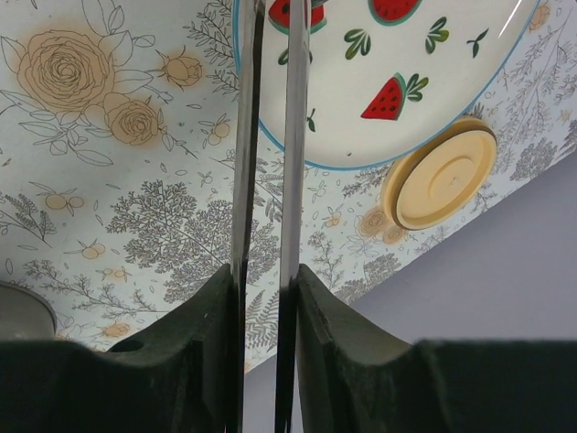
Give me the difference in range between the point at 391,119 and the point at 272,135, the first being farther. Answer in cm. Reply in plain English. It's 5.3 centimetres deeper.
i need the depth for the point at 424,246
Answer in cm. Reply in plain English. Somewhere near 45.1 centimetres.
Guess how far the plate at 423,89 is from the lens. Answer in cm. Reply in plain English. Somewhere near 28.3 centimetres.
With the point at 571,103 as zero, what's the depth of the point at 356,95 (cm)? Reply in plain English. Roughly -13.2 centimetres.
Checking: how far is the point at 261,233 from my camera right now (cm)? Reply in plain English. Estimated at 32.0 centimetres.
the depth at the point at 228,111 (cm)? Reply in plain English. Somewhere near 23.5 centimetres.
